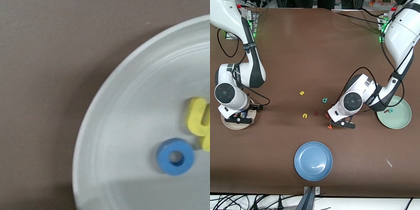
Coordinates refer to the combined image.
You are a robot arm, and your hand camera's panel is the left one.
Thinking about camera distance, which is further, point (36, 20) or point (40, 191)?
point (40, 191)

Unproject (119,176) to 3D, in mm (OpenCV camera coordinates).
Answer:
(10, 49, 216)

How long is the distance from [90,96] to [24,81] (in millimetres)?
43

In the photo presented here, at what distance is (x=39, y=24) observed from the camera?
0.202m

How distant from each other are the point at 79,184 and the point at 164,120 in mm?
69

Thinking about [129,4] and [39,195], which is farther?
[39,195]

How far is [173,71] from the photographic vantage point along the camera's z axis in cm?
20.3

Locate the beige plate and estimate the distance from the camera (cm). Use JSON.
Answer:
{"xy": [127, 94], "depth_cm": 20.3}

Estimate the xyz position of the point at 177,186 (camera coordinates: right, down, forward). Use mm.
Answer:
(52, 58, 222)

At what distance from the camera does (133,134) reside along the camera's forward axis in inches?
8.34

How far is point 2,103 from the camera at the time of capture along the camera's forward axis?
0.210 metres

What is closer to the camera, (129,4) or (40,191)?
(129,4)

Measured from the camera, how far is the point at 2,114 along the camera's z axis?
0.694ft

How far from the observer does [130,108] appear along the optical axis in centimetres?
20.7

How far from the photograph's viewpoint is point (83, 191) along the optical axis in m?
0.201

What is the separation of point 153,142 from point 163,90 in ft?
0.120

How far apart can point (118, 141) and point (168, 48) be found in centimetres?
6.8

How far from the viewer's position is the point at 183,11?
0.204 metres
